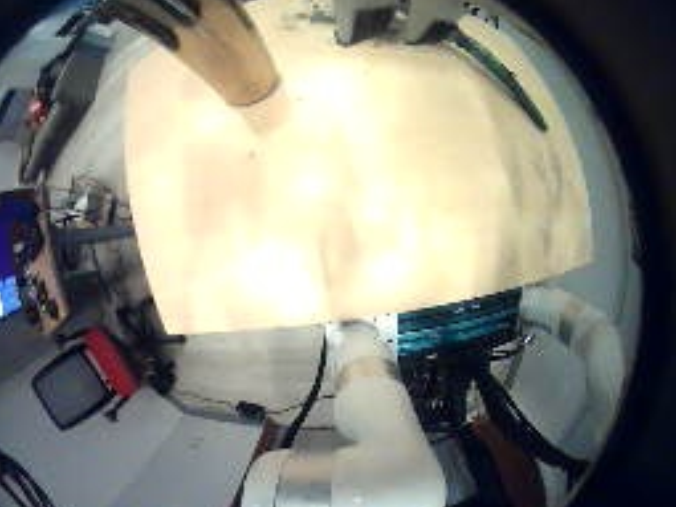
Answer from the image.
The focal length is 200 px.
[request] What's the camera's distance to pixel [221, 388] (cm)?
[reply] 107.9 cm
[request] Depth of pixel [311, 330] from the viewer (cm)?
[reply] 105.1 cm
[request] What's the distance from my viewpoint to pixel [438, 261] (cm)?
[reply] 32.1 cm
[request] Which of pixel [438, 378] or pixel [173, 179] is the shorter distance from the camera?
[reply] pixel [173, 179]
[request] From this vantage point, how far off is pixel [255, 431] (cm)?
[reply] 106.6 cm
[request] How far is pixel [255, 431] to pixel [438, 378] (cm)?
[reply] 151.1 cm
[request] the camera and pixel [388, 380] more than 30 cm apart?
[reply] no
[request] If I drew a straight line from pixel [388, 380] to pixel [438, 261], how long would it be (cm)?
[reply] 20.3 cm
